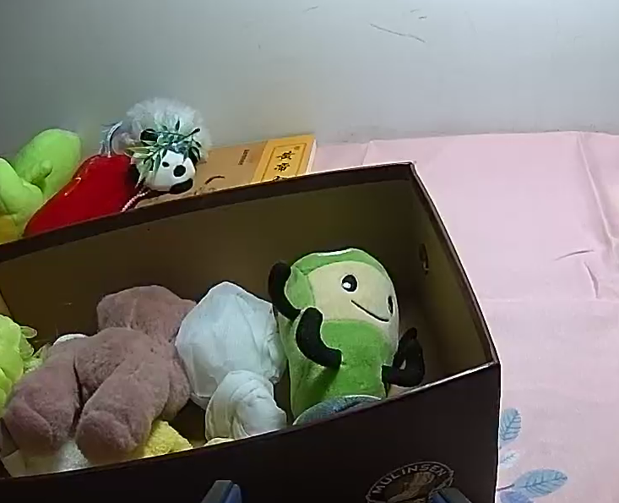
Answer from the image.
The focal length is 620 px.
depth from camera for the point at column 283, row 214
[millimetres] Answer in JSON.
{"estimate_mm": 430}
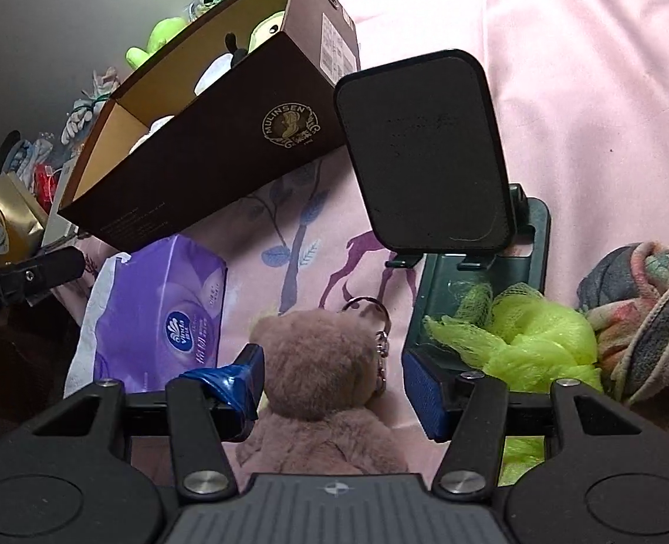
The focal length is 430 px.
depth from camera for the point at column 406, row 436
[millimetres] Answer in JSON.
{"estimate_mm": 214}
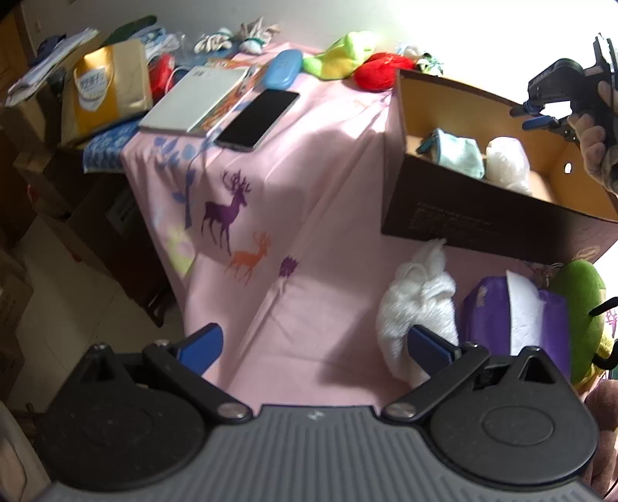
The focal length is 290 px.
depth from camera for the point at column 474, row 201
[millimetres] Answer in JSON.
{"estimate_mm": 220}
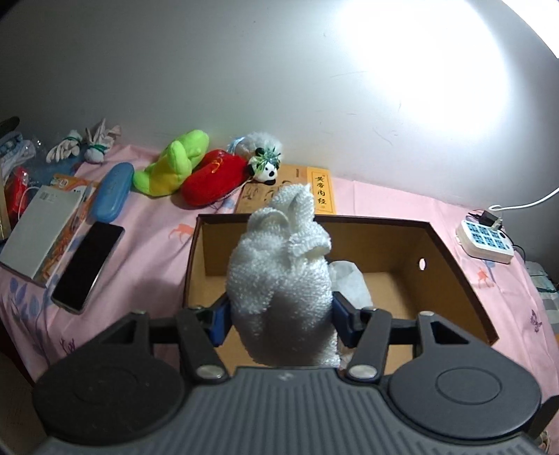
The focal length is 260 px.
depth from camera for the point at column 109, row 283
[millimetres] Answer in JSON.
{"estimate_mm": 310}
